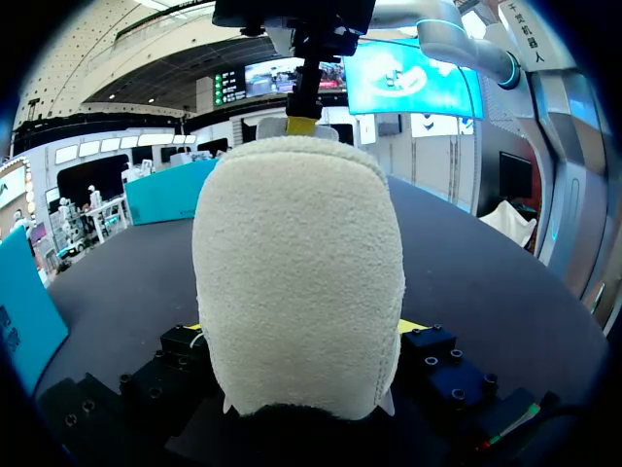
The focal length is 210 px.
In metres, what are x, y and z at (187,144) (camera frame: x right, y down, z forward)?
(-4.196, -3.229, 5.635)

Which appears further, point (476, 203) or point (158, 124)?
point (158, 124)

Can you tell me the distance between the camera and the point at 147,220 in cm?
47.1

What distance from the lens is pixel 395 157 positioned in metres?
4.730

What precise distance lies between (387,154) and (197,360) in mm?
5889

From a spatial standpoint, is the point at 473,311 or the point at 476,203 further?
the point at 476,203

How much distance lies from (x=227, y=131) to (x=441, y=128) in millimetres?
5953

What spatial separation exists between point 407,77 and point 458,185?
105.74 inches

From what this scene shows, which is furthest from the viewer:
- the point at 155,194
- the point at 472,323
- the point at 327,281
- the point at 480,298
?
the point at 155,194

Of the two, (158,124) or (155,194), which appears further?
(158,124)

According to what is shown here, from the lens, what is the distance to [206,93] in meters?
4.665

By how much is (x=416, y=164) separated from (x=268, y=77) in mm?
4512

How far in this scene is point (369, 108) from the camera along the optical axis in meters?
1.274

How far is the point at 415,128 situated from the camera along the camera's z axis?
3690mm

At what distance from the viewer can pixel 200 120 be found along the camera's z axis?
530.0cm

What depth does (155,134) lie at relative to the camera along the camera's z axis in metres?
4.497

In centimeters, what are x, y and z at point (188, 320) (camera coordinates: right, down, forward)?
(-10.9, 7.4, 15.1)

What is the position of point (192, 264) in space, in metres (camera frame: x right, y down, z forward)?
(-0.158, 0.035, 0.247)

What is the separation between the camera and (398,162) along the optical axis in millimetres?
4627

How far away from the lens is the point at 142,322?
140mm

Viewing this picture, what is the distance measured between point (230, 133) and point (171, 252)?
265.09 inches

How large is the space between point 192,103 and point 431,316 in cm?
745.8

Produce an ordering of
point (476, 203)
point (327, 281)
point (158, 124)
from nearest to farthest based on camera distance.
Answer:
point (327, 281), point (476, 203), point (158, 124)
